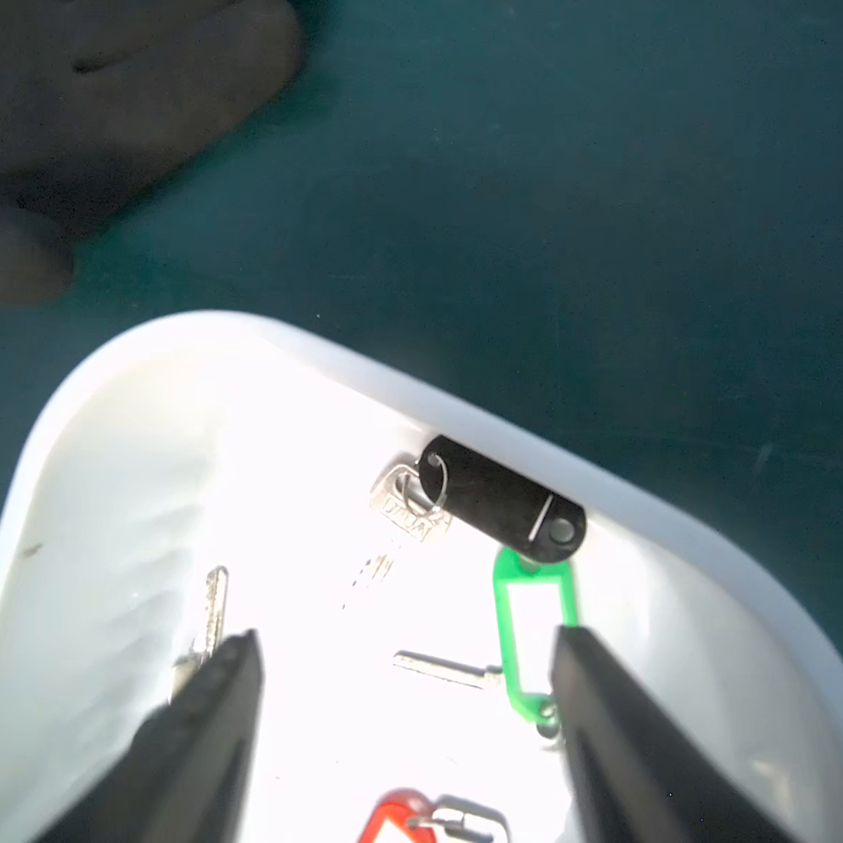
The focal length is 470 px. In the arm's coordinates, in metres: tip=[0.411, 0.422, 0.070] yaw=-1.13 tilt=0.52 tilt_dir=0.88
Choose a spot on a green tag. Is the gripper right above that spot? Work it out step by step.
Green tag: pixel (534, 589)
Going straight down, the gripper lands at: (451, 588)
Gap right in the picture ≈ 0.023 m
Gap up in the picture ≈ 0.002 m
Picture right, in the arm's axes = (cos(yaw), sin(yaw)) = (cos(-1.13), sin(-1.13)) = (0.427, -0.904)
Picture up, in the arm's axes = (-sin(yaw), cos(yaw)) = (0.904, 0.427)
Move = gap right · picture right + gap up · picture up = 0.023 · (0.427, -0.904) + 0.002 · (0.904, 0.427) = (0.012, -0.020) m
New position = tip + move = (0.411, 0.422) + (0.012, -0.020) = (0.423, 0.402) m
Distance to move = √(0.012² + (-0.020)²) = 0.023 m
Lined up (within 0.02 m)? 0.023 ≥ 0.02, so no
